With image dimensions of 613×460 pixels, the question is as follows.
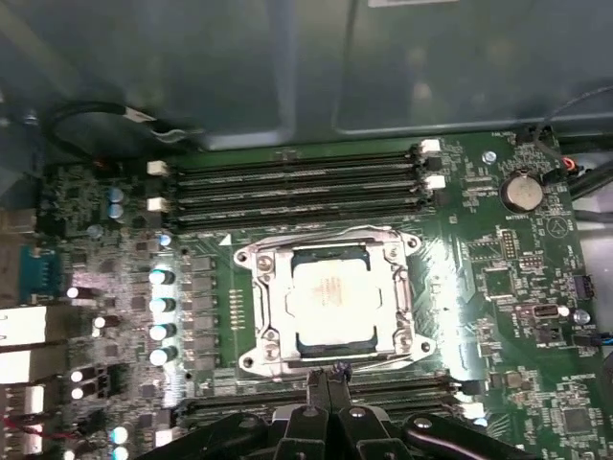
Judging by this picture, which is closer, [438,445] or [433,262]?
[438,445]

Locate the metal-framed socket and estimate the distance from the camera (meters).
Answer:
[260,316], 0.204 meters

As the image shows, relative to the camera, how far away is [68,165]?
0.221 metres

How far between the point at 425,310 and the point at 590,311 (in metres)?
0.091

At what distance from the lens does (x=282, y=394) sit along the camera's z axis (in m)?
0.197

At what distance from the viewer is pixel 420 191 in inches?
8.24

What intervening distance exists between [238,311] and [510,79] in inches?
6.97

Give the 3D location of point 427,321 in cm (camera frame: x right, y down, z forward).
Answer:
(6.7, 4.7, 20.6)

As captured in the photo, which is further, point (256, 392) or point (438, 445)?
point (256, 392)

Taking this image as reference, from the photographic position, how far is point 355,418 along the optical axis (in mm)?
105

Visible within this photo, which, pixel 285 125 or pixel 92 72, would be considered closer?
pixel 92 72

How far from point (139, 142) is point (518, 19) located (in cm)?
18.3

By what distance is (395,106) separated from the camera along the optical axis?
0.193 metres

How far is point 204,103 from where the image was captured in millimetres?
179

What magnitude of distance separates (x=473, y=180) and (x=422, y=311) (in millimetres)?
82

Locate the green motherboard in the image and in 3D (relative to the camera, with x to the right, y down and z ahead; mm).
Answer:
[499,316], at (107, 45, 207)

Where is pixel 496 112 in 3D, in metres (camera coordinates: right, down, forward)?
(0.105, -0.067, 0.207)

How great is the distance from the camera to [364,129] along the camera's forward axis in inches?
8.51

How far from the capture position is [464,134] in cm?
22.5
